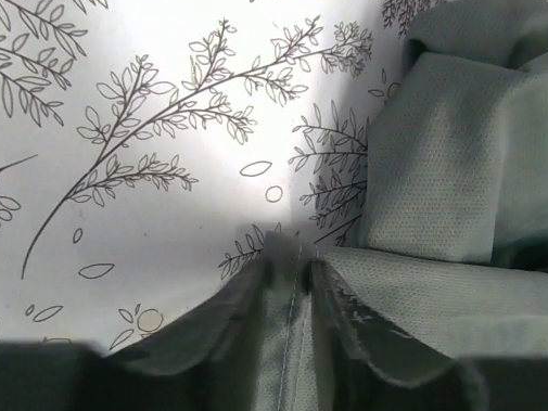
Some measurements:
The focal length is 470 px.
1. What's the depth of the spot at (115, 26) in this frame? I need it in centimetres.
roughly 11.9 cm
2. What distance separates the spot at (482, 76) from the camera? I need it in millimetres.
roughly 137 mm
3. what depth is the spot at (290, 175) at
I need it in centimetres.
roughly 15.6 cm
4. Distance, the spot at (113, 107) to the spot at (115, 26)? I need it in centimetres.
roughly 2.0 cm
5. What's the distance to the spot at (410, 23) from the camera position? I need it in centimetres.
roughly 15.3 cm
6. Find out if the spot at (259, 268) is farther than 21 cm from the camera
no
